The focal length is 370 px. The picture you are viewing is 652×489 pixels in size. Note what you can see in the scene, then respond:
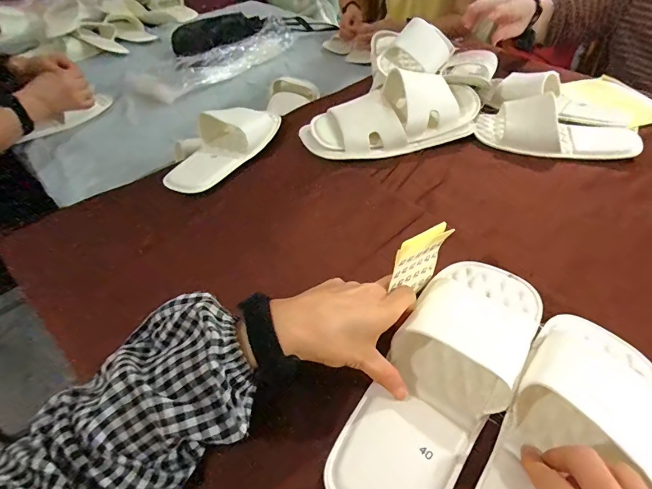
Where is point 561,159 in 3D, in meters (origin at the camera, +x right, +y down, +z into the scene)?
(0.364, -0.131, 0.552)

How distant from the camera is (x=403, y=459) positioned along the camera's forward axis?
281 millimetres

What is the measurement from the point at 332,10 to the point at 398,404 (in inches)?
65.06

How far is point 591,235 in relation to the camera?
0.462 metres

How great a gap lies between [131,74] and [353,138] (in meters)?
0.795

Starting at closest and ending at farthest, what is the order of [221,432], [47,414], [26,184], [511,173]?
[221,432] < [47,414] < [511,173] < [26,184]

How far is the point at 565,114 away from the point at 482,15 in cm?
22.4

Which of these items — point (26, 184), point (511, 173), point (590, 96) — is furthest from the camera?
point (26, 184)

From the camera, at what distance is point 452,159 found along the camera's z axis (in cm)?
55.9

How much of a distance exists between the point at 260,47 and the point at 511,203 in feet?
2.784

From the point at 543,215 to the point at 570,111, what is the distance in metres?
0.264

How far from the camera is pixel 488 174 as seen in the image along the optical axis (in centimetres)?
53.7

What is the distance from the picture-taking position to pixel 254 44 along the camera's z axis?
1031 millimetres

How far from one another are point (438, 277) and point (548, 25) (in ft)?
2.647

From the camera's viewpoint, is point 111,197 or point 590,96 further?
point 590,96

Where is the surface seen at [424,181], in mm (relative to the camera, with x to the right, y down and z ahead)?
(144, -90, 528)

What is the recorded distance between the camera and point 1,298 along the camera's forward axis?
0.864 m

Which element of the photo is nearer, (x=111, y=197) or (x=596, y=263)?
(x=596, y=263)

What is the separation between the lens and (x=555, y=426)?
0.298 m

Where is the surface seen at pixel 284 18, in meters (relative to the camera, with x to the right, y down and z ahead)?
(-0.129, -0.715, 1.182)

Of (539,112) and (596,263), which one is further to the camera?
(539,112)

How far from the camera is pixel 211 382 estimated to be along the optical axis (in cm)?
27.9

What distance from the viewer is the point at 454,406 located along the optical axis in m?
0.312
